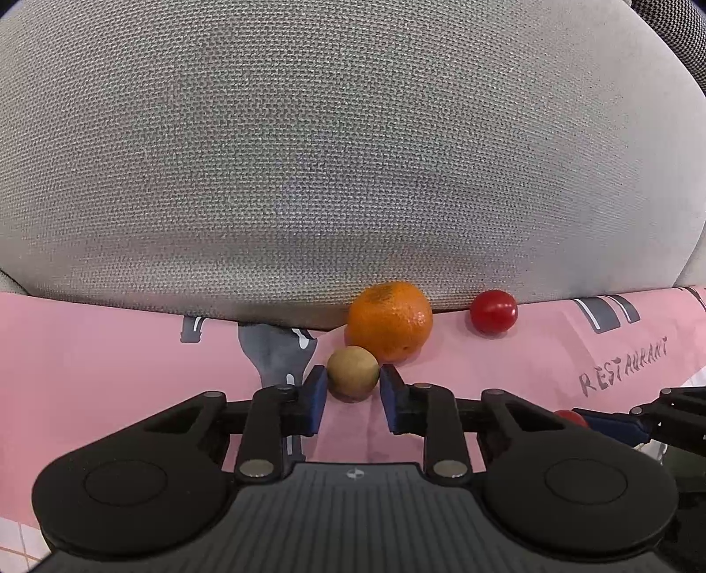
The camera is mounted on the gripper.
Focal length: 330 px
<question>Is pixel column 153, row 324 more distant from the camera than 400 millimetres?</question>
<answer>no</answer>
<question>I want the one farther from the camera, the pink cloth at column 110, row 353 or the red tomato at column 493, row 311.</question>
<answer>the red tomato</answer>
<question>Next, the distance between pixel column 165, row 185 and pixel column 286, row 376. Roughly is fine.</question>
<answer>112 millimetres</answer>
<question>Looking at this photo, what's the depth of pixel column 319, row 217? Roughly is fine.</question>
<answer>161 millimetres</answer>
